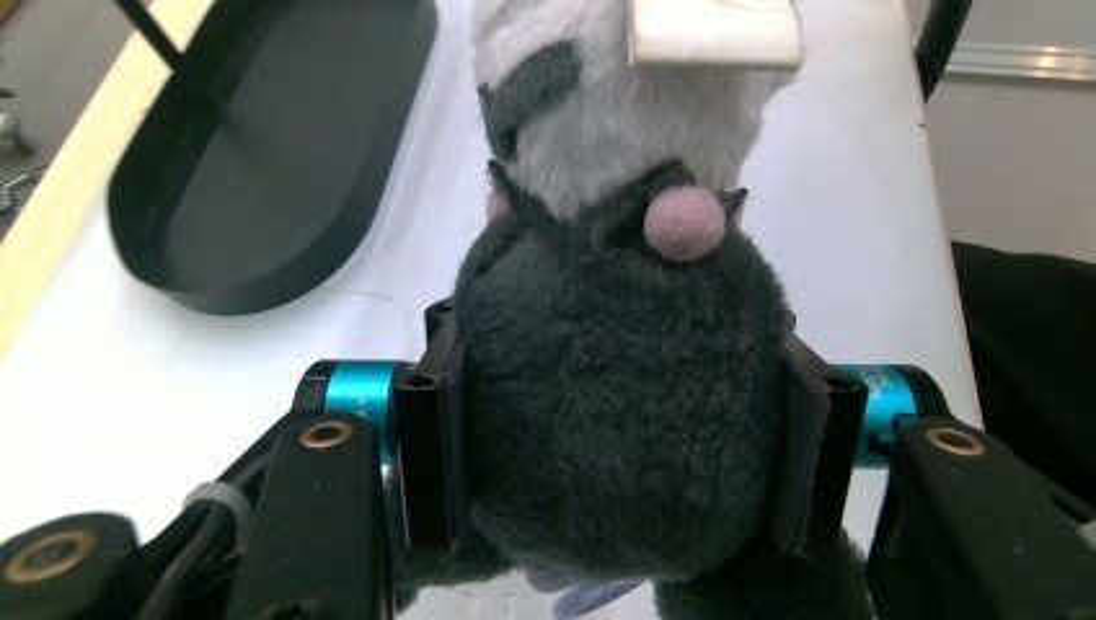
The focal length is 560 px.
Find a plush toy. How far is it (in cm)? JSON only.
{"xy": [626, 316], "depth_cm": 7.2}
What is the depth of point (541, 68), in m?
0.068
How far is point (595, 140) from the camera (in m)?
0.069
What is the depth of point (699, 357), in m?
0.072
